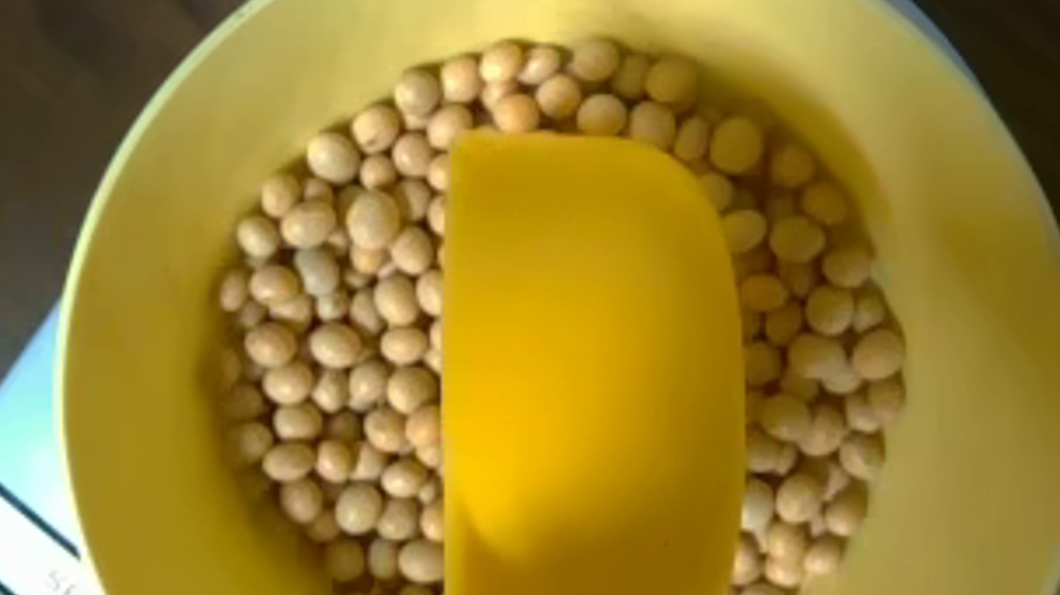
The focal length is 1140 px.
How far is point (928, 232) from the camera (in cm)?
14.0
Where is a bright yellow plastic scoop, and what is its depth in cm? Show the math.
Position in the image: (596, 407)
Endpoints: (446, 406), (743, 406)
Apparent size = 743 - 446 = 297 px
Real size: about 3.2 cm
Distance = focal length * real size / apparent size = 1140 * 3.2 / 297 = 12.3 cm
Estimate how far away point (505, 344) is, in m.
0.115
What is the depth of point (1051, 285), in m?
0.120
